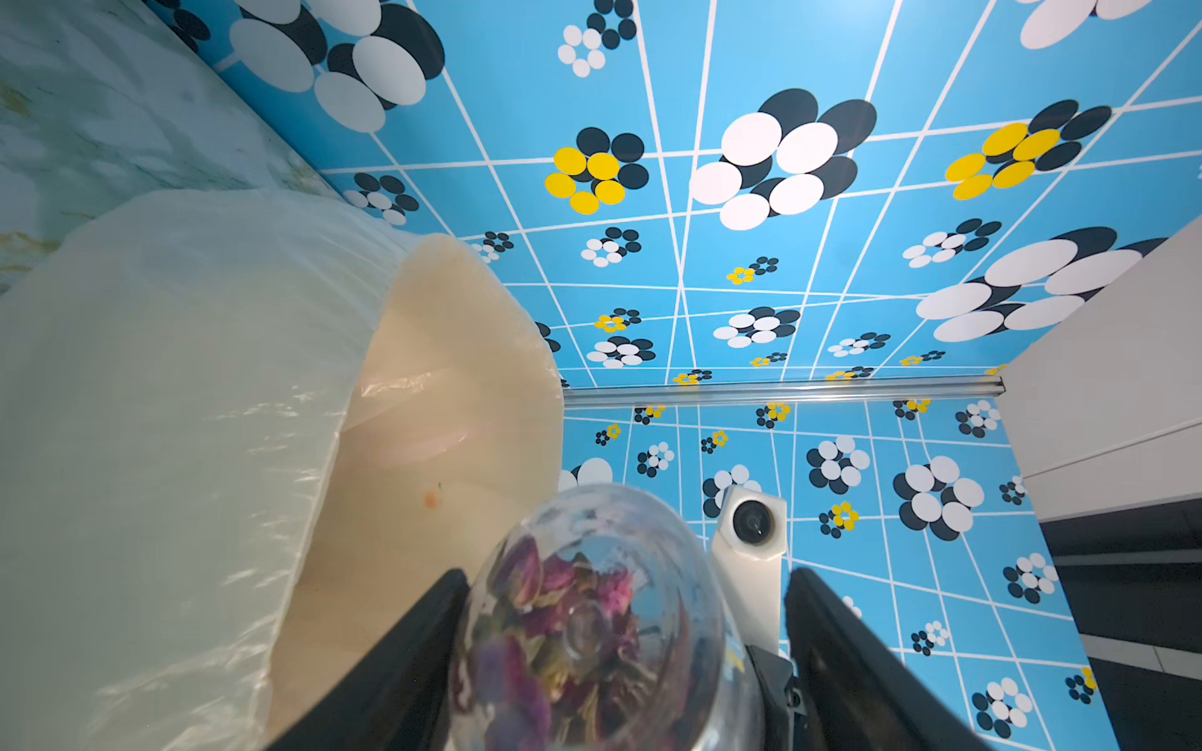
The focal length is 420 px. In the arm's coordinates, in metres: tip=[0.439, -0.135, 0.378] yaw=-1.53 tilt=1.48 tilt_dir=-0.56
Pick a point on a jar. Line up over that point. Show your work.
Jar: pixel (585, 650)
Spot straight below the gripper: (265, 592)
Error right in the image ≈ -0.020 m (measured parallel to the ground, though from here the point appears right of the landing spot)
Error up in the image ≈ -0.008 m
Image right, in the arm's axes = (cos(yaw), sin(yaw)) = (cos(-1.53), sin(-1.53)) = (0.041, -0.999)
Image up, in the arm's axes = (-sin(yaw), cos(yaw)) = (0.999, 0.041)
Move = error right · image right + error up · image up = -0.020 · (0.041, -0.999) + (-0.008) · (0.999, 0.041) = (-0.009, 0.020) m
Goal = tip + move = (0.439, -0.135) + (-0.009, 0.020) = (0.430, -0.115) m
Distance to move = √((-0.009)² + 0.020²) = 0.022 m
Lined up before the move (within 0.02 m)? 0.022 ≥ 0.02, so no
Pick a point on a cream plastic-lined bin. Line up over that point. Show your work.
Cream plastic-lined bin: pixel (423, 363)
Spot straight below the gripper: (265, 592)
Error right in the image ≈ 0.106 m
Error up in the image ≈ 0.120 m
Image right, in the arm's axes = (cos(yaw), sin(yaw)) = (cos(-1.53), sin(-1.53)) = (0.041, -0.999)
Image up, in the arm's axes = (-sin(yaw), cos(yaw)) = (0.999, 0.041)
Move = error right · image right + error up · image up = 0.106 · (0.041, -0.999) + 0.120 · (0.999, 0.041) = (0.124, -0.101) m
Goal = tip + move = (0.439, -0.135) + (0.124, -0.101) = (0.563, -0.236) m
Distance to move = √(0.124² + (-0.101)²) = 0.160 m
Lined up before the move (within 0.02 m)? 0.160 ≥ 0.02, so no
